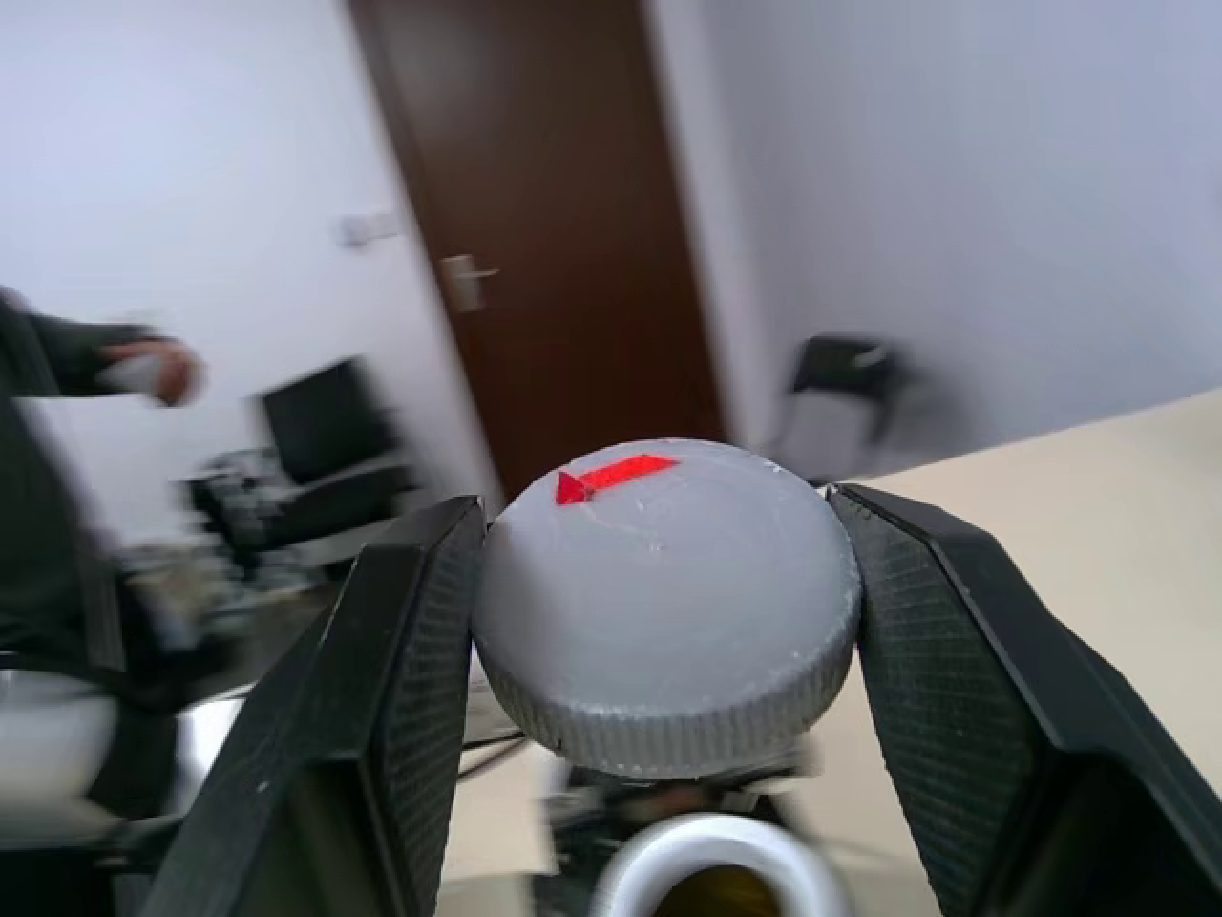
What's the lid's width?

Around 4.5 centimetres across.

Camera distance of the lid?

I'd say 8.8 centimetres.

